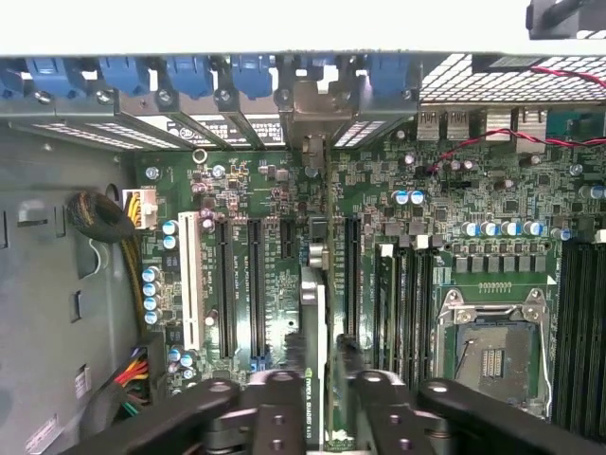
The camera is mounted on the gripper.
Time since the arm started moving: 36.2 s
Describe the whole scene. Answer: The inside of an open computer case is seen from above, with a green circuit board full of slots, capacitors and a processor socket. Blue latches line the top edge, bundled cables run along the grey left side, and a black gripper reaches in from the bottom.
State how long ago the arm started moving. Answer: The arm started moving 36.2 s ago.
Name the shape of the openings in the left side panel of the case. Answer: Roughly rectangular
depth of the gpu seen at 313,313
Measure in m. Reply in plain English. Answer: Somewhere near 0.17 metres.
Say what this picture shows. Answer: A dark gripper reaches into an open computer case with a green motherboard inside.
